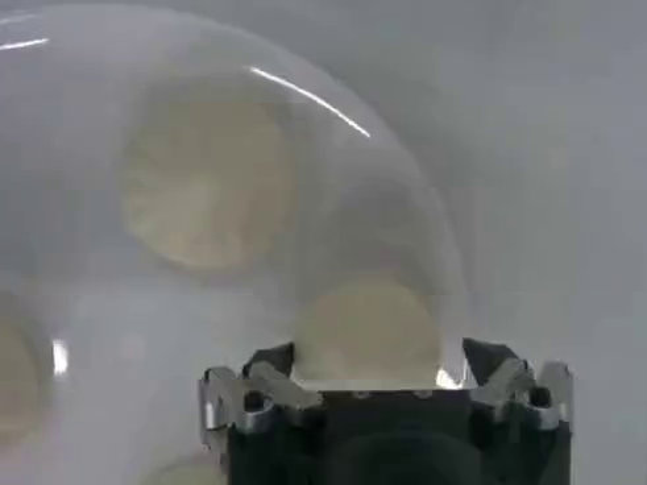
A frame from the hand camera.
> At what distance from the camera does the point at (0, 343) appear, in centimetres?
Approx. 19.8cm.
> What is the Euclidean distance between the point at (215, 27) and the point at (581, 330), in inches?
Approx. 11.7in.
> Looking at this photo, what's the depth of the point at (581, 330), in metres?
Approx. 0.290m.
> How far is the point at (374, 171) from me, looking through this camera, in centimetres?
Approx. 22.9cm.
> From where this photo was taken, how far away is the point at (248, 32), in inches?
Approx. 9.0in.
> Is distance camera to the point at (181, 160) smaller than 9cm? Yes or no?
No.
